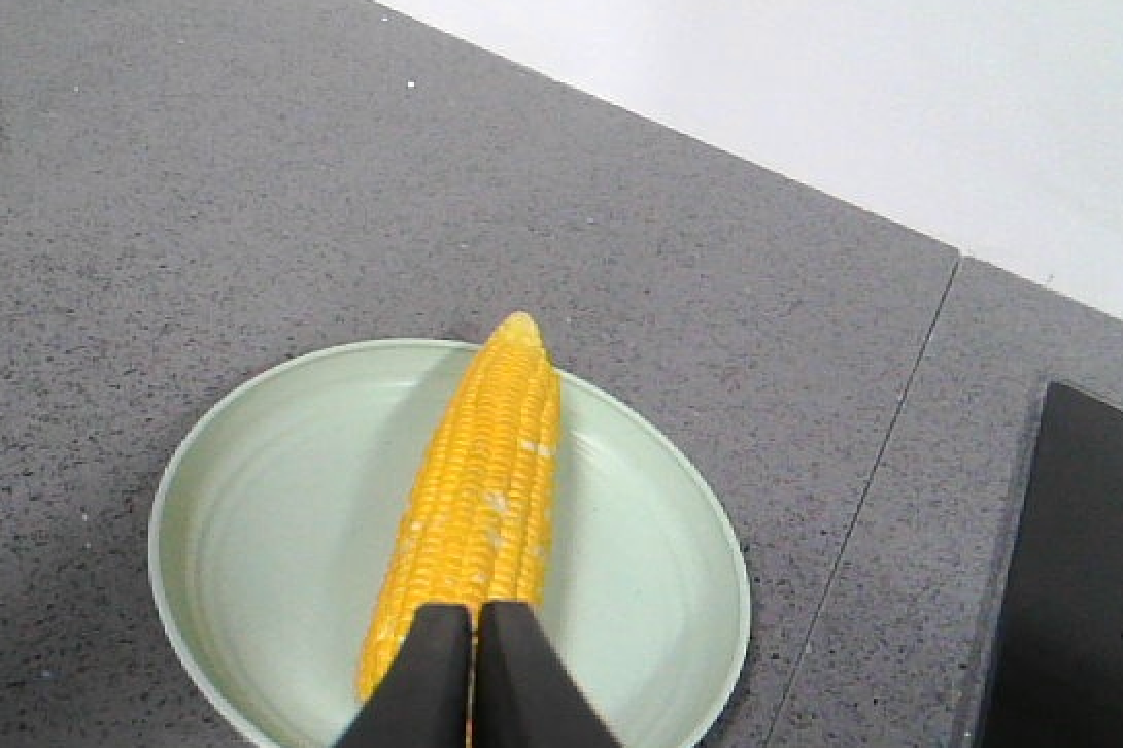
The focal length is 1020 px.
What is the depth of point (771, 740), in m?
0.332
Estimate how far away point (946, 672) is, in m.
0.367
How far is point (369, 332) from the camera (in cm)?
44.6
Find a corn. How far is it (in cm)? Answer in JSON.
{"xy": [474, 526], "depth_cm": 30.4}
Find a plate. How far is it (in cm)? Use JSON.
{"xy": [279, 505], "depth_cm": 35.4}
